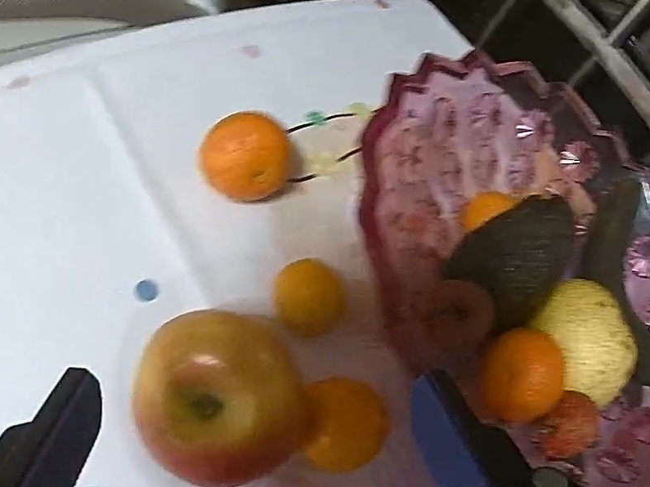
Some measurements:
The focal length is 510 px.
Input: If the photo were cut along a vertical line running between the avocado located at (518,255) and the red-yellow apple, which piece would hold the red-yellow apple, the left or right one?
A. right
B. left
Output: B. left
Input: Which side of the larger orange located at (245,151), right or left from the camera's view, can a gripper come in from sideways with no risk of bumping the avocado?
A. left
B. right
Output: A. left
Input: If this photo were rotated 180 degrees, which would then sit nearer the bottom edge, the avocado or the red-yellow apple?
A. the red-yellow apple
B. the avocado
Output: B. the avocado
Input: If a banner gradually covered the image from the bottom up, which of the avocado or the red-yellow apple would be hidden first?
A. the red-yellow apple
B. the avocado
Output: A. the red-yellow apple
Input: If the camera had to dodge the red-yellow apple, which way should it dodge, left or right?
A. right
B. left
Output: A. right
